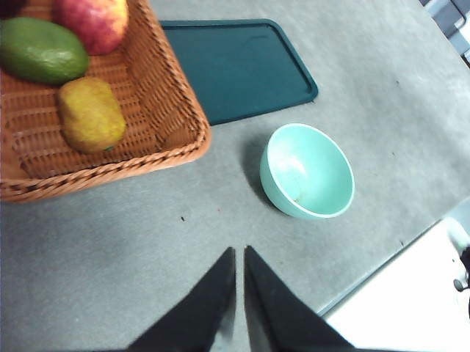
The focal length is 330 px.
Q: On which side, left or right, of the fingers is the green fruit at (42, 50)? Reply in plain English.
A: Aligning the TCP with the green fruit at (42, 50) requires a shift to the left.
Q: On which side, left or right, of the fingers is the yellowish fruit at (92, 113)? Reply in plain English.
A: Aligning the TCP with the yellowish fruit at (92, 113) requires a shift to the left.
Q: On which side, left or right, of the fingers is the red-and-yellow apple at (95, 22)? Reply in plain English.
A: Aligning the TCP with the red-and-yellow apple at (95, 22) requires a shift to the left.
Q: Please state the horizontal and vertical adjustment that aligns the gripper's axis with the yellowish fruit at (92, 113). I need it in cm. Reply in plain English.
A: In the end effector's frame, pointing the fingers straight at the yellowish fruit at (92, 113) calls for a shift of 13.1 centimeters left and 2.0 centimeters up.
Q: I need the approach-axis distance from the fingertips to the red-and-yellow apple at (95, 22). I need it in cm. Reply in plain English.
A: Measured along the approach axis, the fingertips are short of the red-and-yellow apple at (95, 22) by 24.8 centimeters.
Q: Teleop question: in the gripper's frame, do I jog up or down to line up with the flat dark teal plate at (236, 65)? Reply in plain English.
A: For pointing at the flat dark teal plate at (236, 65), the required vertical shift in gripper coordinates is up.
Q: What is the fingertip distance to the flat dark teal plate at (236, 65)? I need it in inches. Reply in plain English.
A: Measured from the fingertips, the flat dark teal plate at (236, 65) is 15.9 inches away.
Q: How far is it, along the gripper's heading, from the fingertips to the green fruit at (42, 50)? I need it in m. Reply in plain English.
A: Ignoring sideways offset, the green fruit at (42, 50) is ahead of the fingertips along the gripper's pointing direction by 0.208 meters.
